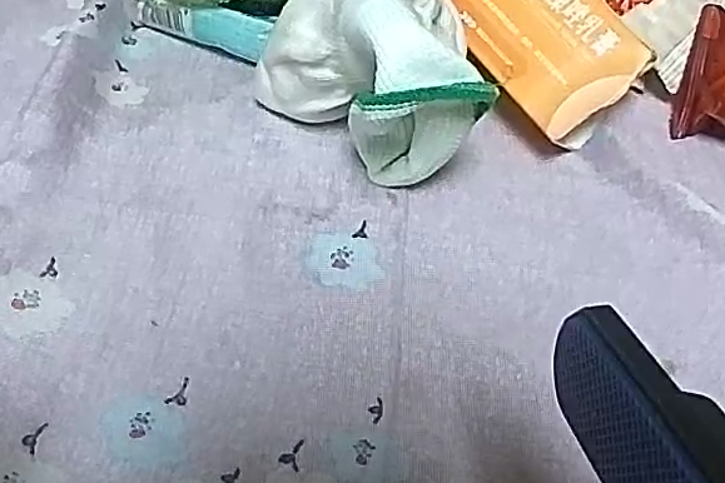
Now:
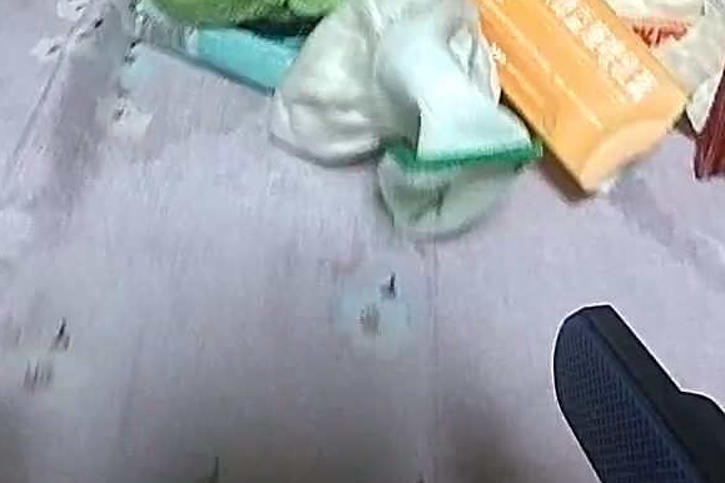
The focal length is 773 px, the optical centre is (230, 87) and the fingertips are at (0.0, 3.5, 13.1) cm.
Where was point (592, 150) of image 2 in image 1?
[558, 104]
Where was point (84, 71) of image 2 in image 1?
[86, 49]
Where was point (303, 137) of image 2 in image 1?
[284, 99]
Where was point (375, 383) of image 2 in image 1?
[340, 312]
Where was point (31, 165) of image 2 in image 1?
[33, 127]
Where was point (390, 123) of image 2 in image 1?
[358, 76]
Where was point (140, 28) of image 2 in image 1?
[142, 13]
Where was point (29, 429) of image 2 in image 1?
[14, 346]
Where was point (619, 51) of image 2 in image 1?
[583, 13]
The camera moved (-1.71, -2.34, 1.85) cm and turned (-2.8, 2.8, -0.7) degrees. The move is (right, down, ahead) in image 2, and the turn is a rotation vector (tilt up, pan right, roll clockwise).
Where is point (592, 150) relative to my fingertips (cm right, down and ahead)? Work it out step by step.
In image 1: (558, 104)
Lens distortion: significant, but it mostly cancels in the depth
With the camera's turn undone = (558, 104) rotated by (2.8, -2.8, 0.7) degrees = (514, 70)
Disparity in y = 70 - 150 = -80 px
Pixels from centre = 70 - 87 = -17 px
Depth = (focal length · move down - pixels from centre · move ahead) / disparity = (773 · (-2.34) - (-17) · 1.85) / (-80) = (-1808.82 - (-31.45)) / (-80) = -1777.37 / (-80) = 22.2 cm
Right of the camera ≈ 11.3 cm
Down from the camera ≈ 2.0 cm
From the fingertips = (right, down, depth) - fingertips = (11.3, 2.0, 22.2) - (0.0, 3.5, 13.1) = (11.3, -1.5, 9.1) cm
Between the fingers? no
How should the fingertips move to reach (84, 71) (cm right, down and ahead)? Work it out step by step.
In image 1: (86, 49)
Lens distortion: small
With the camera's turn undone = (86, 49) rotated by (2.8, -2.8, 0.7) degrees = (47, 8)
Disparity in y = 8 - 71 = -63 px
Pixels from centre = 8 - 87 = -79 px
Depth = (focal length · move down - pixels from centre · move ahead) / disparity = (773 · (-2.34) - (-79) · 1.85) / (-63) = (-1808.82 - (-146.15)) / (-63) = -1662.67 / (-63) = 26.4 cm
Right of the camera = (x - centre x) · depth / focal length = (84 - 230) · 26.4 / 773 = -5.0 cm
Down from the camera = (y - centre y) · depth / focal length = (71 - 87) · 26.4 / 773 = -0.5 cm
From the fingertips = (right, down, depth) - fingertips = (-5.0, -0.5, 26.4) - (0.0, 3.5, 13.1) = (-5.0, -4.0, 13.3) cm
Between the fingers? no
